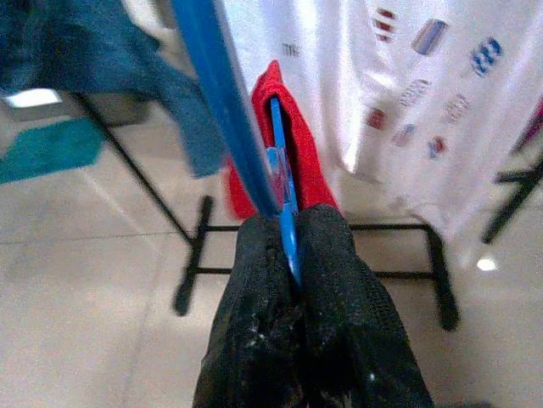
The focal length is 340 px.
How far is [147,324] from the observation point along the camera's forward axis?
0.847 m

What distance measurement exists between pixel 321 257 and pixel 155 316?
0.887m

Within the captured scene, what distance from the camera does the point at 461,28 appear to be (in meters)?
0.374

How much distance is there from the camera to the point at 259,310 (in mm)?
60

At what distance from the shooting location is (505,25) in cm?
34.6

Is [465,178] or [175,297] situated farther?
[175,297]

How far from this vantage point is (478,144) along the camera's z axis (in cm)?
44.3

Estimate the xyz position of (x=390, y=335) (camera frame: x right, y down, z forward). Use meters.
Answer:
(0.020, 0.023, 0.059)

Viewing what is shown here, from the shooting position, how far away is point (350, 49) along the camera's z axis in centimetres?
36.2

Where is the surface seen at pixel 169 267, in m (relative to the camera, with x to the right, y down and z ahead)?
(-0.280, 0.183, 0.936)

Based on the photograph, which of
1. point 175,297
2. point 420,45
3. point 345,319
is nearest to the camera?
point 345,319

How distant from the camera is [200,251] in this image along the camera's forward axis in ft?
3.143

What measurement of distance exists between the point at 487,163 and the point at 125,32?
453mm

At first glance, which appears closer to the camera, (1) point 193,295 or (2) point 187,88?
(2) point 187,88

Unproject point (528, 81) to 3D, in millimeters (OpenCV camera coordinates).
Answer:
(259, -120, 349)

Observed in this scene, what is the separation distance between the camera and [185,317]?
84.9 cm

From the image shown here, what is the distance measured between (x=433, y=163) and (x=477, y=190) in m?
0.070

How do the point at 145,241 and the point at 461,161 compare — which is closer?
the point at 461,161

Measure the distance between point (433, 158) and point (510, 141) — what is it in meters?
0.117

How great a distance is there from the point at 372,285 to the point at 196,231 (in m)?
0.971

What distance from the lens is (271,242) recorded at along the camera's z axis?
0.248 ft

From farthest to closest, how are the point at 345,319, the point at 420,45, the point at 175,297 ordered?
the point at 175,297 → the point at 420,45 → the point at 345,319
